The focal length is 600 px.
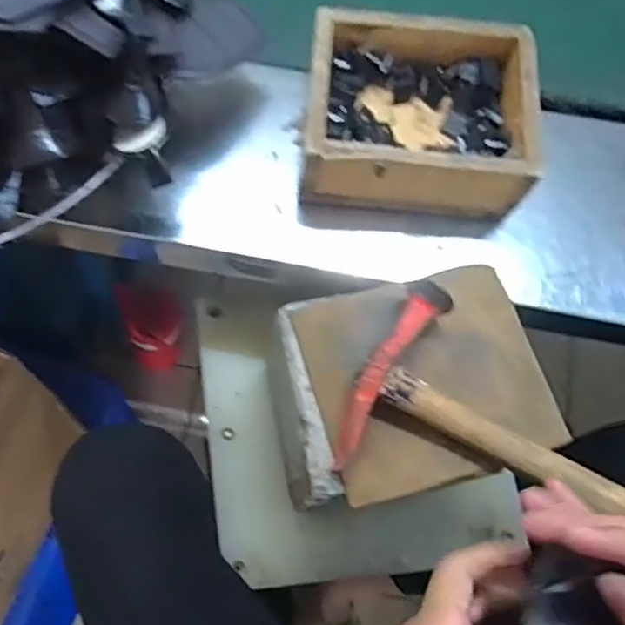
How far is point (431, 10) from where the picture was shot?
77.7cm

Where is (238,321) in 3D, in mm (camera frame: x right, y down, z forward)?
(-77, 11, 610)

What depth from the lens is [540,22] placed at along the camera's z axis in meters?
0.707

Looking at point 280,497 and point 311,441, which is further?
point 280,497

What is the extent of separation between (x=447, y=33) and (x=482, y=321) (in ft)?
0.823

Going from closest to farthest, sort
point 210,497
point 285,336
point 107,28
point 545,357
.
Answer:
point 107,28, point 285,336, point 210,497, point 545,357

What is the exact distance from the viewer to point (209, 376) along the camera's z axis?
0.582m

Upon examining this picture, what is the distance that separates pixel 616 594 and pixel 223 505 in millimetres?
358

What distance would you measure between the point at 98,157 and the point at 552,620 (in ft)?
1.351

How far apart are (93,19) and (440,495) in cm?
45.4

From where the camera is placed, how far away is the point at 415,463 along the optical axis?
1.395ft

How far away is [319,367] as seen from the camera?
1.497 feet

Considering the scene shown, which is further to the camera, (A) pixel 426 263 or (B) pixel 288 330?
(A) pixel 426 263

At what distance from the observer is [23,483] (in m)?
0.698

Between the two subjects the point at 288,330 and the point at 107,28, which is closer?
the point at 107,28

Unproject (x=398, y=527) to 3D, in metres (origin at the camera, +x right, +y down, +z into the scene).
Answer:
(0.075, 0.194, 0.539)

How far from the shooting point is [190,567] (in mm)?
449

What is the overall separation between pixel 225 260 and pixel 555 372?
107.0 cm

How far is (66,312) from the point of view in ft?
3.181

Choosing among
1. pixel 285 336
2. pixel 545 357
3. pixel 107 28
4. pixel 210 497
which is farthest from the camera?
pixel 545 357

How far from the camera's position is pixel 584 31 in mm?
684

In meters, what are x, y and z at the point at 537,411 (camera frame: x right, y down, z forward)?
(0.162, 0.075, 0.465)

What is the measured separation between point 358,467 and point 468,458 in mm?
78
